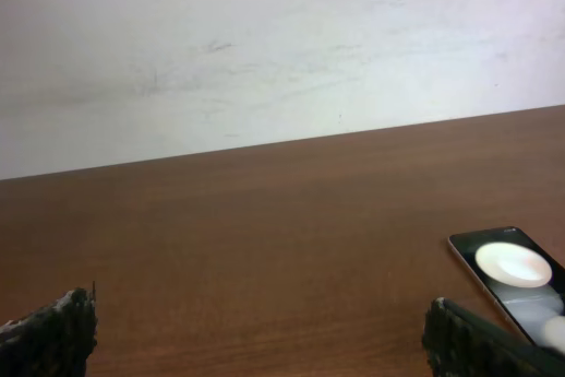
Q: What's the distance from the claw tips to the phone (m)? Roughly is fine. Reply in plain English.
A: I'd put it at 0.29 m.
